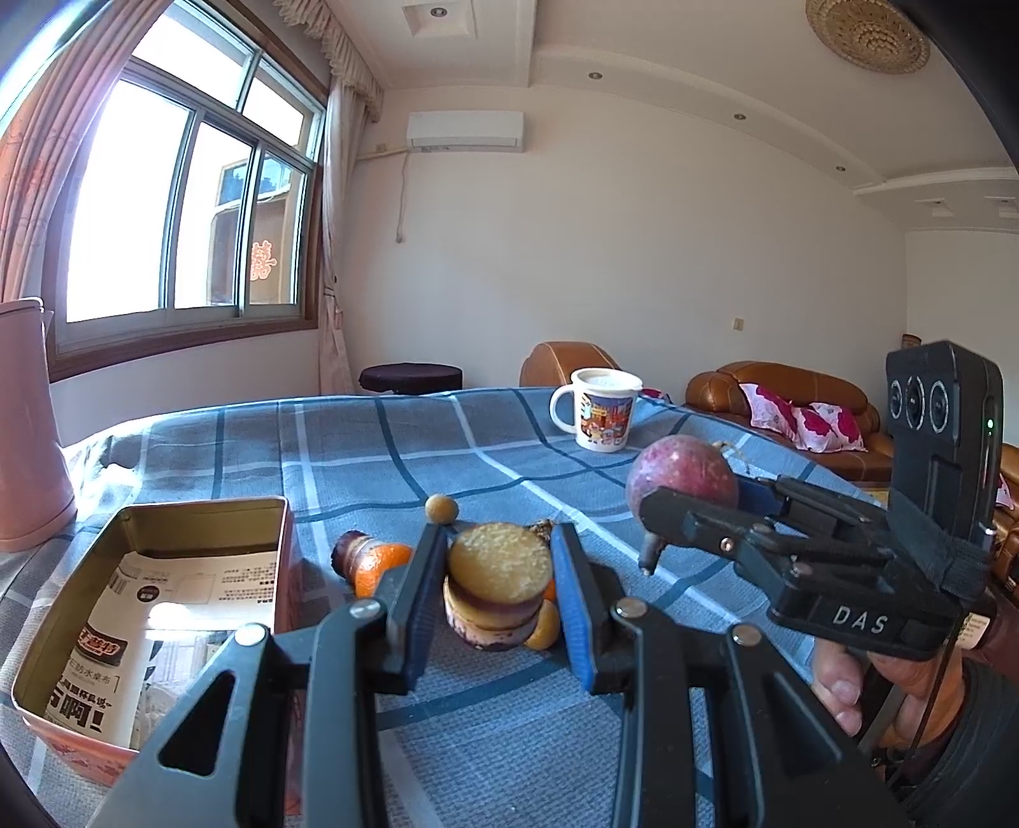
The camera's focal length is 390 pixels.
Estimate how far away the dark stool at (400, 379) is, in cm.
222.4
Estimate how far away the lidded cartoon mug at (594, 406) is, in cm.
54.5
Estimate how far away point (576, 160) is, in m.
2.157
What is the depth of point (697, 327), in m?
2.477
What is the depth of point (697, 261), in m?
2.332
